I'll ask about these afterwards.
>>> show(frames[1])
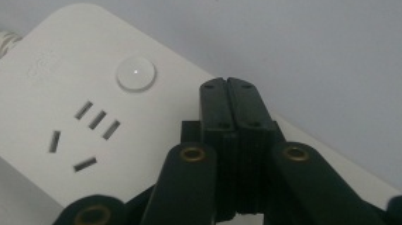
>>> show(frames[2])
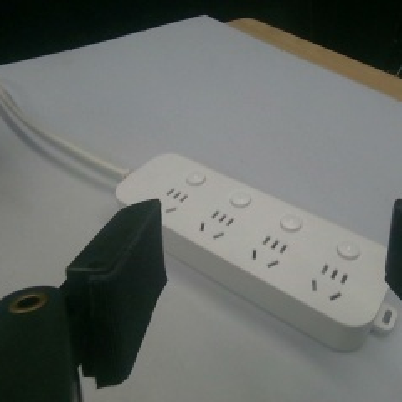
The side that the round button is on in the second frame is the right.
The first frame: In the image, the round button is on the left.
